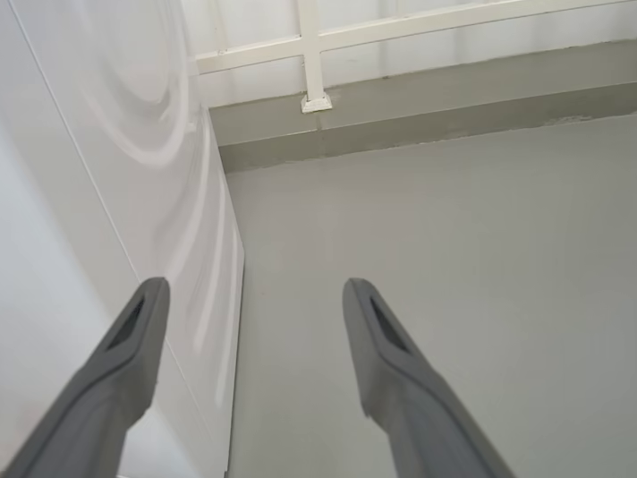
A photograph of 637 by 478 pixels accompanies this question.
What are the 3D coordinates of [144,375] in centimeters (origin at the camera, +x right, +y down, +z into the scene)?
(-3.3, 2.6, 8.0)

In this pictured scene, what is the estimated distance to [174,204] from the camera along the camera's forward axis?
0.411 meters

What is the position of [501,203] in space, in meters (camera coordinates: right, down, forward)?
(0.314, -0.062, 0.826)

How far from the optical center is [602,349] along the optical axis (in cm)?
59.0

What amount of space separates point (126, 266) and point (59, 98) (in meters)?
0.120

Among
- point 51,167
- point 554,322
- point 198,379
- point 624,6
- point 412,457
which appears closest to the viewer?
point 412,457

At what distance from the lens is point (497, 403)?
548 millimetres

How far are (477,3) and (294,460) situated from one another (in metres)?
0.998

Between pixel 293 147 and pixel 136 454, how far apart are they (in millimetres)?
758

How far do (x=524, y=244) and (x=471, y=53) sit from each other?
630 millimetres

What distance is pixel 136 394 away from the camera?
0.078 metres

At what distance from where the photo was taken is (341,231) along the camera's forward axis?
0.816 m

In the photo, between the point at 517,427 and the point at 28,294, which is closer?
the point at 28,294

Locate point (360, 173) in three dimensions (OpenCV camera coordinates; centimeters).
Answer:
(8.6, -13.9, 95.9)

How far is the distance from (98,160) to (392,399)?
0.829ft

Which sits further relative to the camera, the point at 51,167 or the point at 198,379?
the point at 198,379

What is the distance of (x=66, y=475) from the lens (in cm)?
5.7

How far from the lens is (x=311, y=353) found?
622mm

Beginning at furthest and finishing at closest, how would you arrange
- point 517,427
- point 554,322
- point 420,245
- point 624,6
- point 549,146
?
point 624,6 → point 549,146 → point 420,245 → point 554,322 → point 517,427

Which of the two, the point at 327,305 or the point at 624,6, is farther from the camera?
the point at 624,6

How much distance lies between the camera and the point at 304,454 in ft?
1.695

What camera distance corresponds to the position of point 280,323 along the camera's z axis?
0.667 metres

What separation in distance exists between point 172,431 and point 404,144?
32.52 inches
